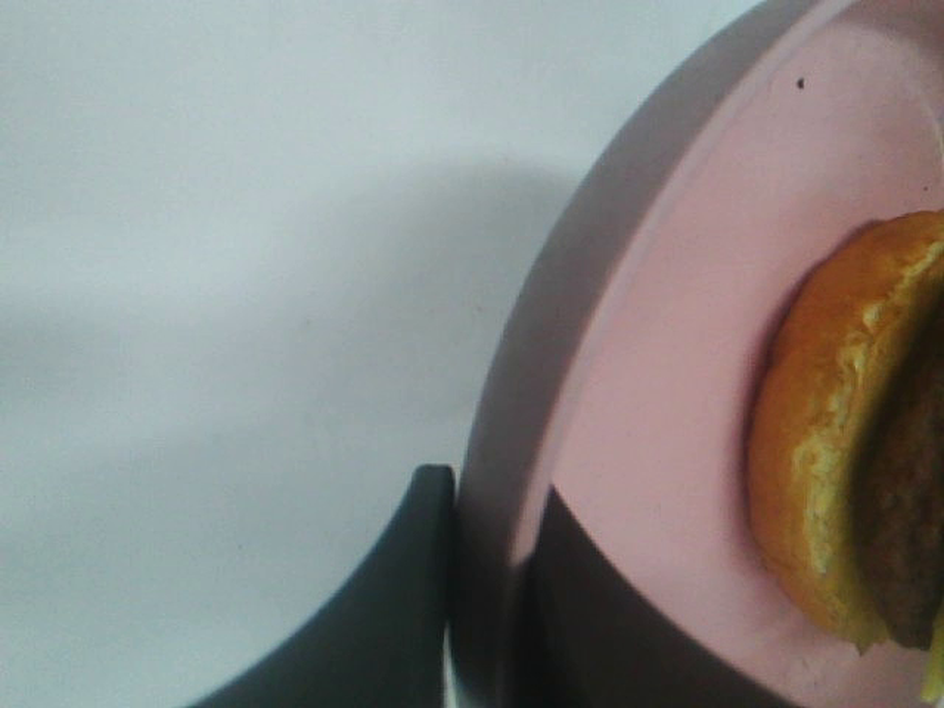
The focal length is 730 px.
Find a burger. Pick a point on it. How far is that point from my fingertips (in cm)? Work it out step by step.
Where the fingertips would meet: pixel (473, 516), depth: about 12.0 cm
Burger: pixel (826, 472), depth: about 13.9 cm
Ahead = object depth - fingertip depth = 13.9 - 12.0 = 1.9 cm
Right of the fingertips: about 6.6 cm
Down from the fingertips: about -0.3 cm
Distance = sqrt(ahead^2 + right^2 + down^2) = sqrt(1.9^2 + 6.6^2 + (-0.3)^2) = 6.9 cm
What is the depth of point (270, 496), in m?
0.259
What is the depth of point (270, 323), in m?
0.244
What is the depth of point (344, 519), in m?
0.280
